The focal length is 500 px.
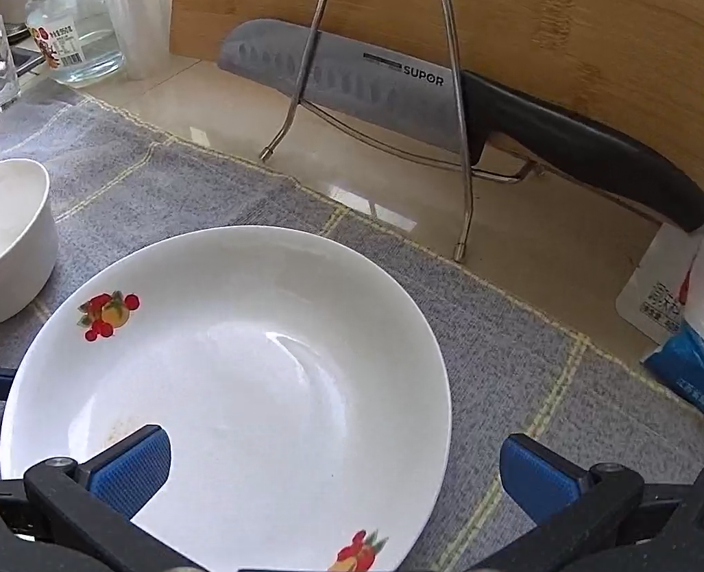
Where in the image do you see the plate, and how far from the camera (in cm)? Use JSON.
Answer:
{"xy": [231, 380], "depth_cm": 21.5}

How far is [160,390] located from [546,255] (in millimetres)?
210

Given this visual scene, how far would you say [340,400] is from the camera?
0.667 ft

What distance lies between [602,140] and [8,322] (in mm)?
320

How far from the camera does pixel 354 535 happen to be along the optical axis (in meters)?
0.162

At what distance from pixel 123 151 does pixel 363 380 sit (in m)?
0.256

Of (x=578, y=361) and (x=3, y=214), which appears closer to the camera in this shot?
(x=578, y=361)

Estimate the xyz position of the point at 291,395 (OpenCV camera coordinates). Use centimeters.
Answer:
(-2.5, 4.5, 20.8)

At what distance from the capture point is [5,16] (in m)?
0.673

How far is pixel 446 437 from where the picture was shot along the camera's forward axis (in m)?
0.164

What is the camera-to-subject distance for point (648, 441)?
0.628 ft

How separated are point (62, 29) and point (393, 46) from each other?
0.349 meters

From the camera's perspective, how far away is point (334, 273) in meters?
0.220

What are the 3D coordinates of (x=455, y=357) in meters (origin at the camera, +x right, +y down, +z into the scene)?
(0.047, 0.032, 0.225)

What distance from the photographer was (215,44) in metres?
0.310

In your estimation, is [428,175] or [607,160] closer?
[607,160]

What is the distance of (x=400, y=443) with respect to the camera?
7.01 inches

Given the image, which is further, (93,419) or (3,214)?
(3,214)
